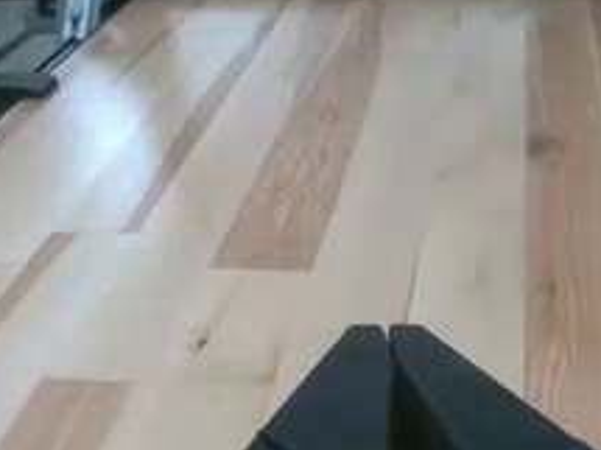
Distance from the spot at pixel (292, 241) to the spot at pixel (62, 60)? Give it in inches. 12.5 inches
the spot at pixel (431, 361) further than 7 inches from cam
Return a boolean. false
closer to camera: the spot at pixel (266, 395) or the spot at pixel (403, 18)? the spot at pixel (266, 395)
